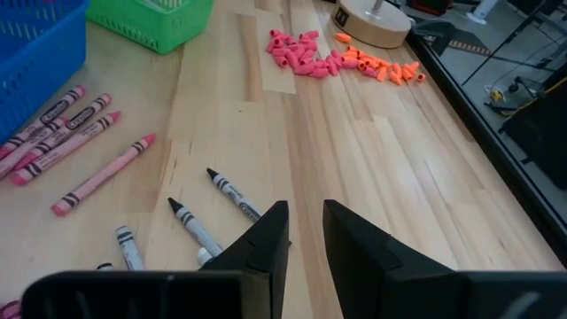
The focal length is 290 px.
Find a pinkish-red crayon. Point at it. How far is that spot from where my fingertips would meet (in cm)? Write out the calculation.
Where the fingertips would meet: at (310, 210), depth ≈ 10.9 cm
Pinkish-red crayon: at (103, 100), depth ≈ 25.4 cm
Forward = object depth - fingertip depth = 25.4 - 10.9 = 14.5 cm
Right of the fingertips ≈ -17.0 cm
Down from the fingertips ≈ -7.3 cm
Distance = √(forward² + right² + down²) = √(14.5² + (-17.0)² + (-7.3)²) = 23.5 cm
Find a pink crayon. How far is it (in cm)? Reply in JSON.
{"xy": [40, 165], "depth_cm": 20.2}
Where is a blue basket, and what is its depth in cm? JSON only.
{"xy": [58, 35], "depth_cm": 22.2}
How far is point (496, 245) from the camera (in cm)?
27.8
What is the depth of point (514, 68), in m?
2.81
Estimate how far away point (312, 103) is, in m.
0.34
